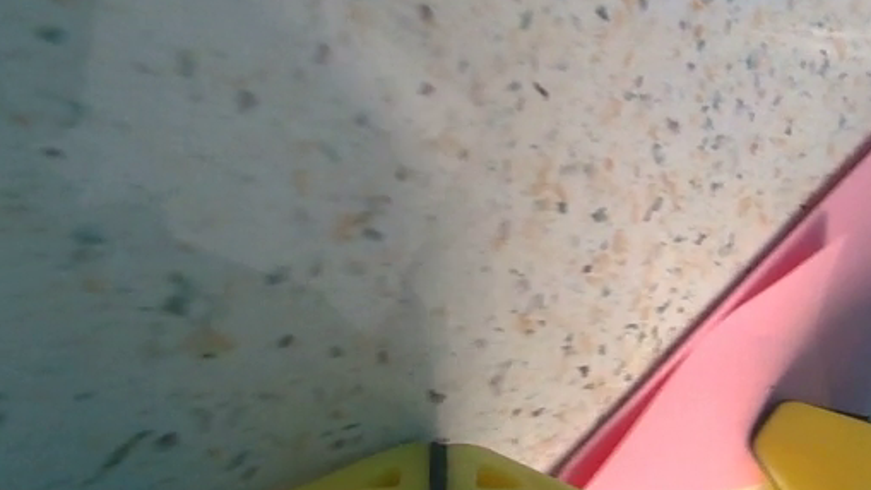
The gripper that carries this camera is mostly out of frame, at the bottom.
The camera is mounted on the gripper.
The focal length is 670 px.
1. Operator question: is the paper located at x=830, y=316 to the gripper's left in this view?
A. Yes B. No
B
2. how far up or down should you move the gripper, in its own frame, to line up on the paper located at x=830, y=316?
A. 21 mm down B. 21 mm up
A
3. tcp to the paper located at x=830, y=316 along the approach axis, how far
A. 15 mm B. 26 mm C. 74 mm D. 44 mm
C
